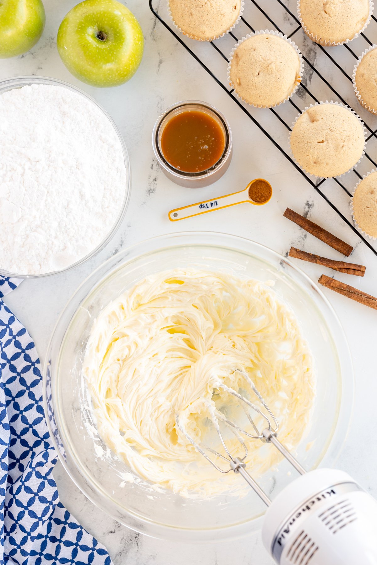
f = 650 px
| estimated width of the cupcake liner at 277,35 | 3 in |
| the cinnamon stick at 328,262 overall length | 3 in |
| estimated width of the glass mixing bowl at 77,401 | 10 in |
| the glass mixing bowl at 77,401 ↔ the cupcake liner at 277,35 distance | 15 in |
